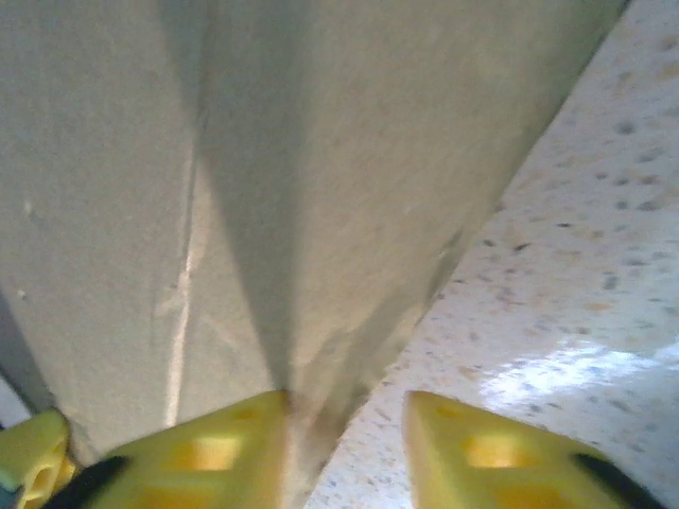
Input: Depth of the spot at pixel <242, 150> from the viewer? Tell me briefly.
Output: Roughly 12.9 cm.
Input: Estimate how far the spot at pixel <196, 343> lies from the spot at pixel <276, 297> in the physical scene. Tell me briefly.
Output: About 5.6 cm apart.
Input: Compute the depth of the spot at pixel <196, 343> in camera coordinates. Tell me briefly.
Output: Approximately 17.8 cm.
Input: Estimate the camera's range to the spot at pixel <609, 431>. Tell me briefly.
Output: It's about 10.5 cm away.
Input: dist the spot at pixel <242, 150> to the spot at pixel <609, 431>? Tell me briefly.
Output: Estimated: 12.8 cm.
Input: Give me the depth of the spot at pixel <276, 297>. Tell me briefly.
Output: Looks like 14.4 cm.
